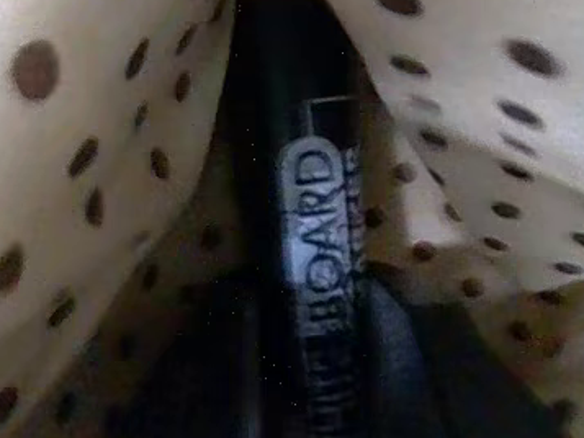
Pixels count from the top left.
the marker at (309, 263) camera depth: 8.6cm
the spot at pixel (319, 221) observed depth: 8.5cm
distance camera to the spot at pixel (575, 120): 6.7cm
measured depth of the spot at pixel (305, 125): 8.2cm
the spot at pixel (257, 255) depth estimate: 8.9cm
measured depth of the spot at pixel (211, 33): 7.7cm
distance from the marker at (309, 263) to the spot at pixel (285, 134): 1.7cm
